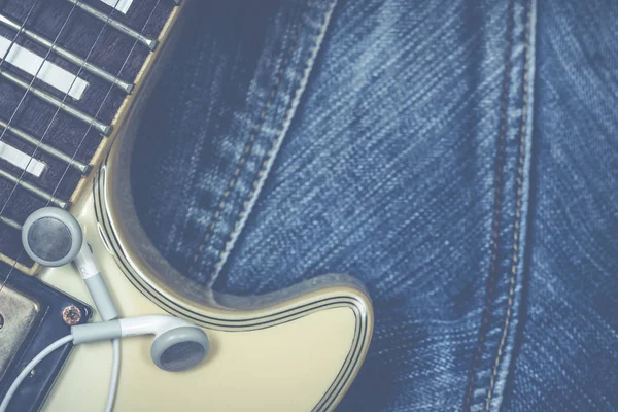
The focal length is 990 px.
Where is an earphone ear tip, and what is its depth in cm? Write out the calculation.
Pixel: (52, 236)
Edges: (23, 225), (79, 248)
Size in pixels = √((79 - 23)² + (248 - 225)²) = 61 px
True size ≈ 1.7 cm
Distance from the camera = focal length · true size / size in pixels = 990 · 1.7 / 61 = 27.6 cm
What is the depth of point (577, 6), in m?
0.303
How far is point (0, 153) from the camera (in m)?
0.273
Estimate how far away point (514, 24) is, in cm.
29.6
